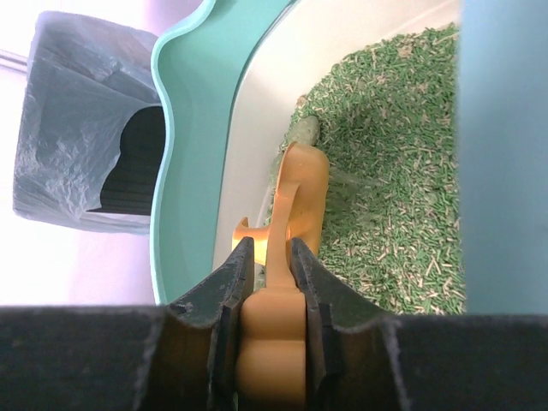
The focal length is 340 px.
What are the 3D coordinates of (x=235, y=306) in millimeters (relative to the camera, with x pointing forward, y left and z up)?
(78, 10, -24)

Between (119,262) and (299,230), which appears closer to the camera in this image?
(299,230)

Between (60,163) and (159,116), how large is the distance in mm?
116

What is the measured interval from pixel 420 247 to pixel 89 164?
32.5 cm

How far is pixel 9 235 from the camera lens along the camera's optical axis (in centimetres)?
71.2

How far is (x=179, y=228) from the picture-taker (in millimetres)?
310

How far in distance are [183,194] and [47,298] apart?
2.098 ft

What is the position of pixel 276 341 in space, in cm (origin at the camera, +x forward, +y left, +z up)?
(7.9, 0.0, -3.2)

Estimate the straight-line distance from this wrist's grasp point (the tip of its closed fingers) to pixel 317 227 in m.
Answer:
0.06

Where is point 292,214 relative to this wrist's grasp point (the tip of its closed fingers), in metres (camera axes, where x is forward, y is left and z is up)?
(0.045, -0.011, 0.012)

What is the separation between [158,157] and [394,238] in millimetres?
281

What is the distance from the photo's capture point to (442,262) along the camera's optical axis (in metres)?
0.22

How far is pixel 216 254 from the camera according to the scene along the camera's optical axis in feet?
1.10

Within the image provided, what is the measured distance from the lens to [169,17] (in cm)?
60.8

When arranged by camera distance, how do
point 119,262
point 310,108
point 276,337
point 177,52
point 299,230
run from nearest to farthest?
point 276,337, point 299,230, point 177,52, point 310,108, point 119,262

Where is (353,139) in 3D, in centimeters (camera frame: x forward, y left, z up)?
(30.5, -7.0, 6.1)

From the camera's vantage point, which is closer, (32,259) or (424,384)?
(424,384)

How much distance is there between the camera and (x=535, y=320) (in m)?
0.04

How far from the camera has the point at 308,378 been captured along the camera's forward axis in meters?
0.07

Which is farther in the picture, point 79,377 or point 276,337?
point 276,337

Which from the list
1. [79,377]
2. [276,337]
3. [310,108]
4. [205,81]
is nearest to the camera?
[79,377]

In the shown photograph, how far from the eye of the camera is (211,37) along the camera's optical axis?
0.925 ft

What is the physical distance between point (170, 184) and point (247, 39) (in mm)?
149

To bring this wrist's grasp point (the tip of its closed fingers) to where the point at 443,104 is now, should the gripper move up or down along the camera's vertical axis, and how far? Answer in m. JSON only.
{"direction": "up", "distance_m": 0.089}

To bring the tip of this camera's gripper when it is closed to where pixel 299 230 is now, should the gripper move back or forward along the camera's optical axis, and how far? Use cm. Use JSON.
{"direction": "forward", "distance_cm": 4.6}

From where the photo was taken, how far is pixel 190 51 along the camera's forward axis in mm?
281

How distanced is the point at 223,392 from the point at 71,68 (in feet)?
1.23
